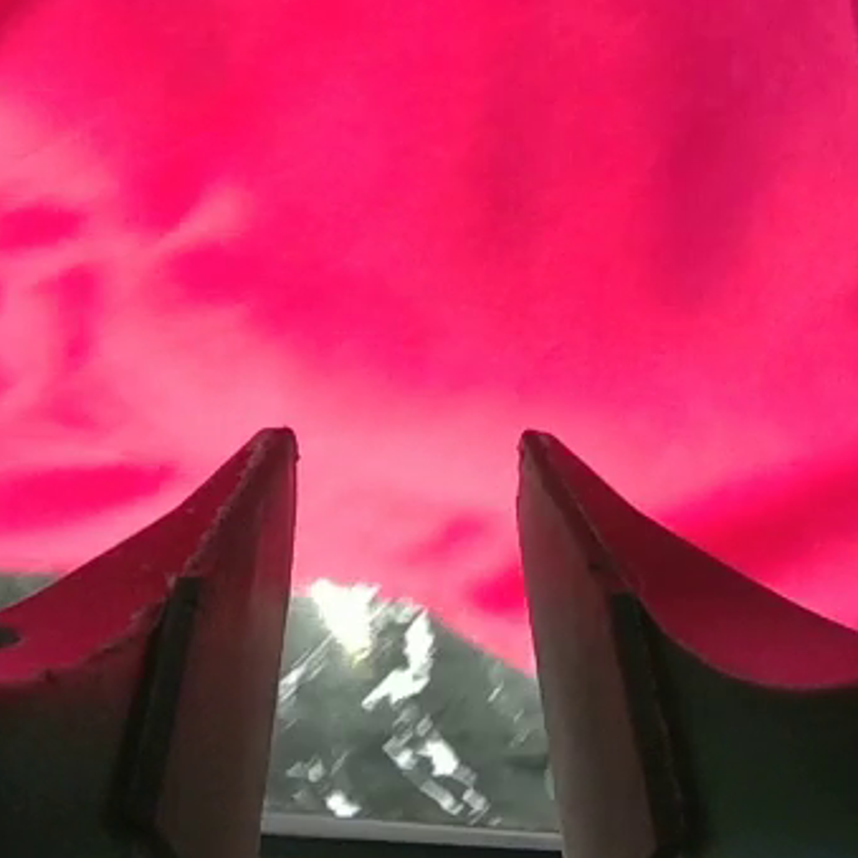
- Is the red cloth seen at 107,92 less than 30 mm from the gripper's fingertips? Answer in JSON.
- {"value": false}
